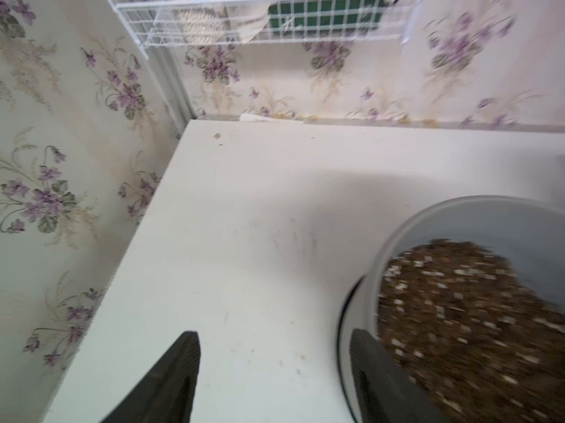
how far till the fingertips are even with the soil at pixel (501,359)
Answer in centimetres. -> about 5.1 cm
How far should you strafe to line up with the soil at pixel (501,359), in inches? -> 6.8 in to the right
